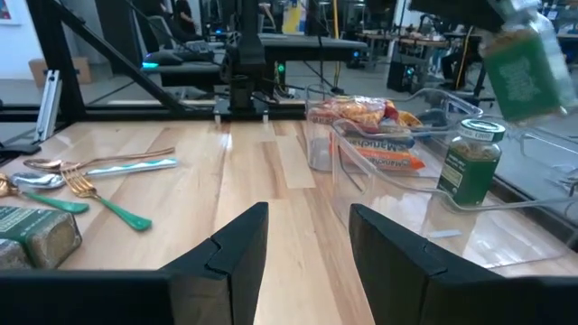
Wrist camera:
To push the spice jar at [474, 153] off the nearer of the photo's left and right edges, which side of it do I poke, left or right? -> left
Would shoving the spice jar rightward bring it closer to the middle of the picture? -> no
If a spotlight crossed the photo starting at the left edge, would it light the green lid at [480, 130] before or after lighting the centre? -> after
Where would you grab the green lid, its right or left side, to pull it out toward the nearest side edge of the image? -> right
